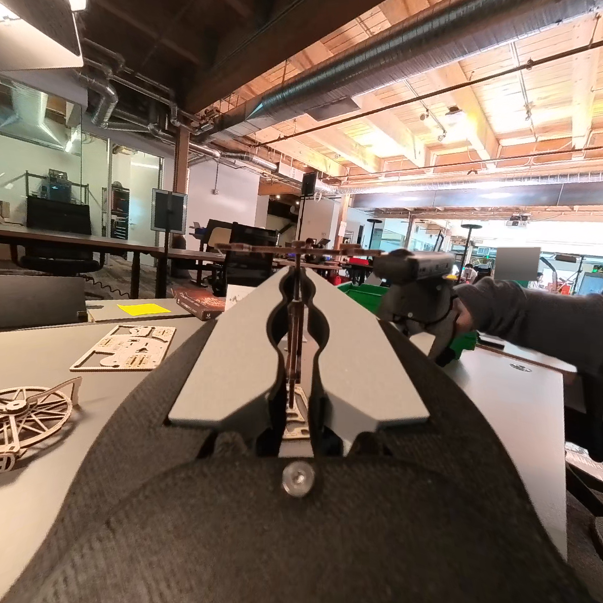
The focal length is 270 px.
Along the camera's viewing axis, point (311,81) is two hundred eighty-nine centimetres out.
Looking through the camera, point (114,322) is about forty-eight centimetres away.
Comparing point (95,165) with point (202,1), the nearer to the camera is point (202,1).
